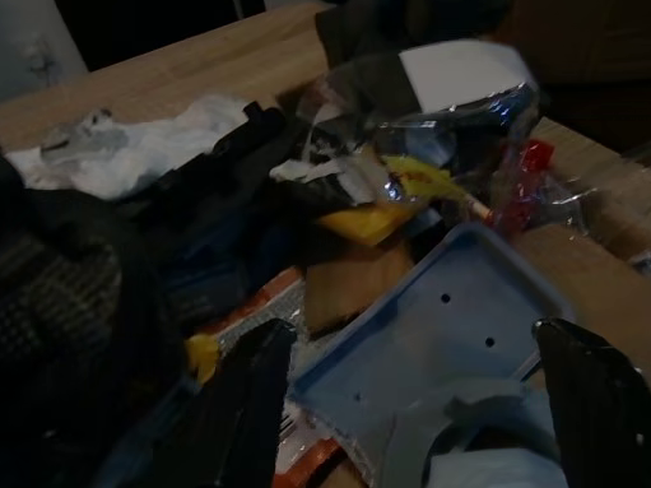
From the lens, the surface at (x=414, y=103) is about 18.7 cm away.
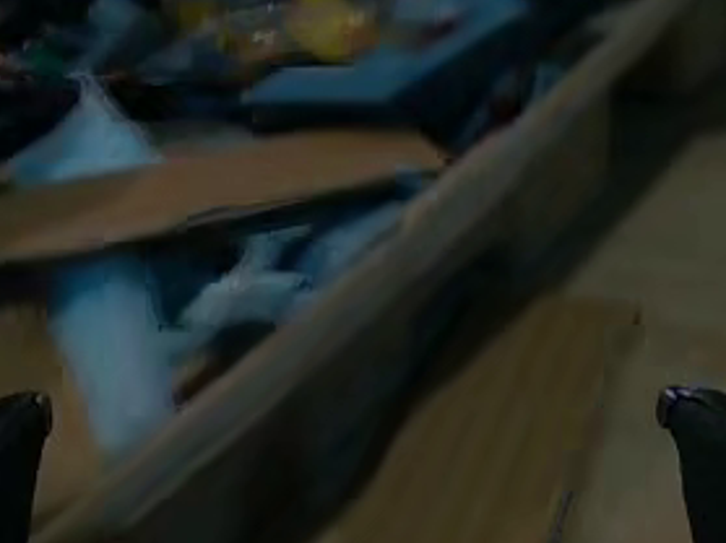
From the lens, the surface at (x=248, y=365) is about 17.4 cm away.
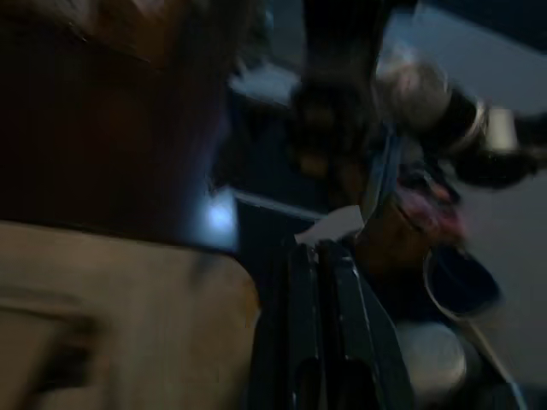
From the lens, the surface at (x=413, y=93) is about 28.0 cm away.
